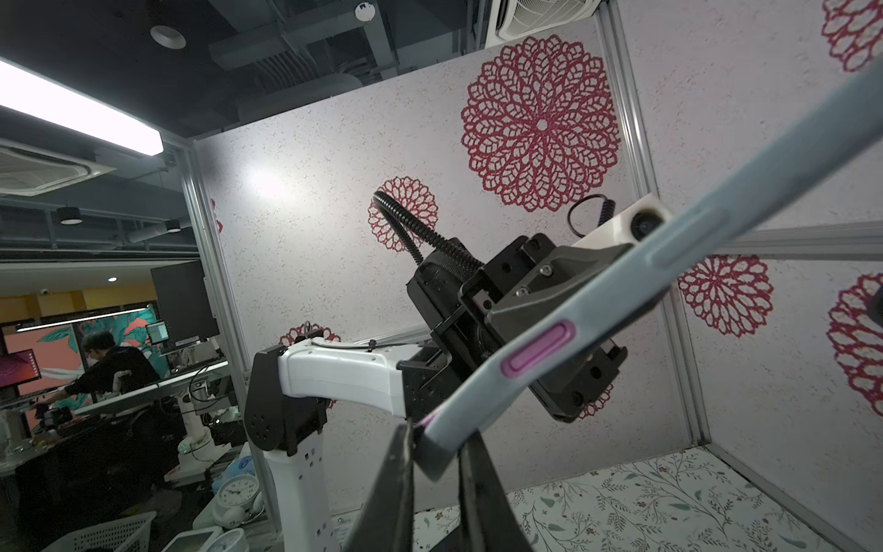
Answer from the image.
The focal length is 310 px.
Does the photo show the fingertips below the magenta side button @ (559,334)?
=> yes
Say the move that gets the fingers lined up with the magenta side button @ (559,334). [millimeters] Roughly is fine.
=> 33 to the right, 35 up
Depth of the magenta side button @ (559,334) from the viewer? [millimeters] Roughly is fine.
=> 83
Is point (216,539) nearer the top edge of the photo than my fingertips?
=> no
